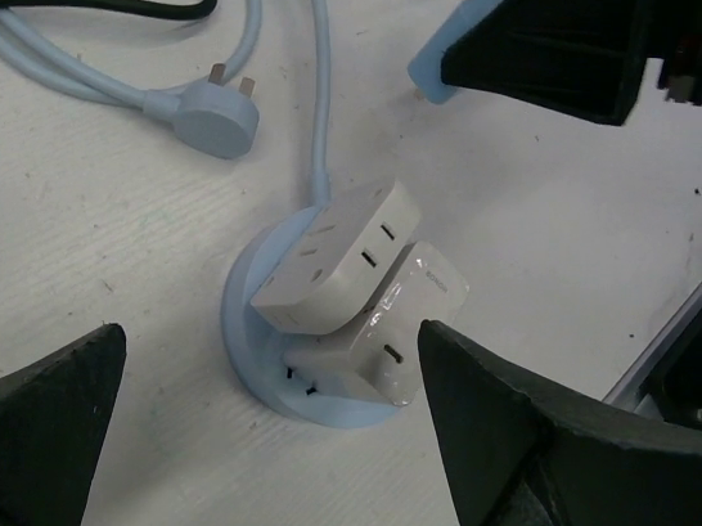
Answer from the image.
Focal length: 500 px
From the camera's view, does the gripper sit left or right of the round blue socket at pixel [256, 346]?
[A] left
[B] right
Answer: [B]
Relative to the gripper, is the white plug at pixel [324, 281] on the right or the left in this photo?
[A] left
[B] right
Answer: [B]
